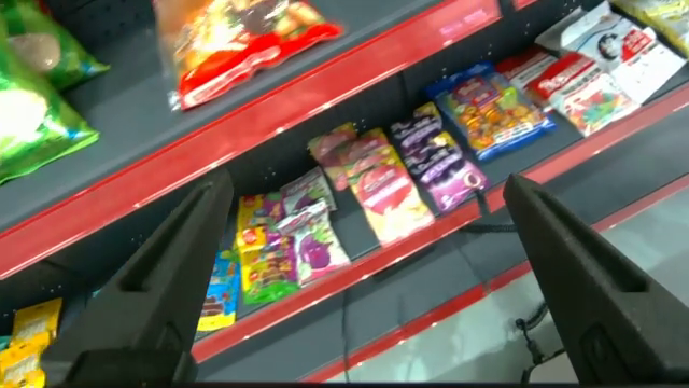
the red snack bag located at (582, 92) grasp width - 4.6 inches
